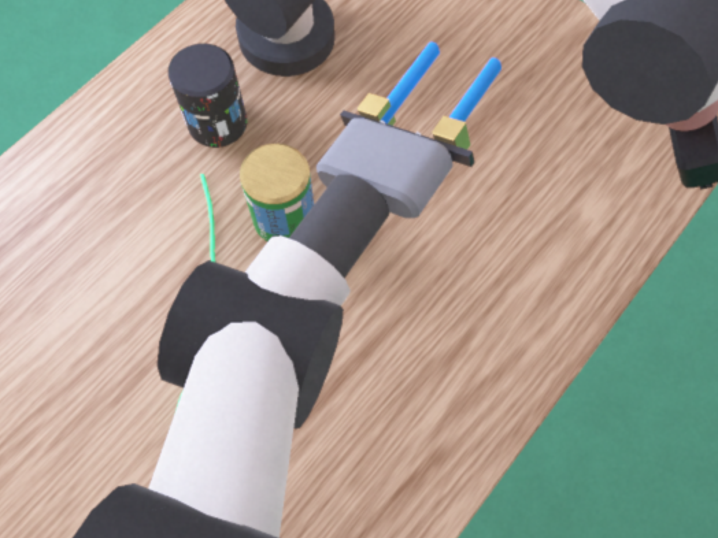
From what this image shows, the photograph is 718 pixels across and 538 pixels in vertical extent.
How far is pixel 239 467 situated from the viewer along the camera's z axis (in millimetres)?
389

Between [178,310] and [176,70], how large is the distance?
0.457m

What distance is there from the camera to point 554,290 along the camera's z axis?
0.892 m

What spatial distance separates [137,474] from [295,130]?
0.449 metres

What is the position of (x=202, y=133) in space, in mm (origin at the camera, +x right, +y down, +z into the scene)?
(-187, -161, 946)

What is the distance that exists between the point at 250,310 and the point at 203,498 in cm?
16.9

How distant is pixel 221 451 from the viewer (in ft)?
1.295

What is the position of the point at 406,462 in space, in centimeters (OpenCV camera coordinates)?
(5.0, 20.5, 81.5)

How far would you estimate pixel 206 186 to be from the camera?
0.947m

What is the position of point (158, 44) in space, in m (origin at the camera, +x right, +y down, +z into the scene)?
(-0.261, -0.293, 1.040)

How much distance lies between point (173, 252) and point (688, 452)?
1352mm

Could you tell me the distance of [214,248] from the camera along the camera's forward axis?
915 millimetres

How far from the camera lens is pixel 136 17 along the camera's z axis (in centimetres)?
226.9

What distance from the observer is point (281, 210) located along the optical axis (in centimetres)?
83.7

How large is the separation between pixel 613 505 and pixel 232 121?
1.263 metres

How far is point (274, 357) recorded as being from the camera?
48.4 cm

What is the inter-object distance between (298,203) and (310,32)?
282mm

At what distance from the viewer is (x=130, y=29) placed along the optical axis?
7.387 ft
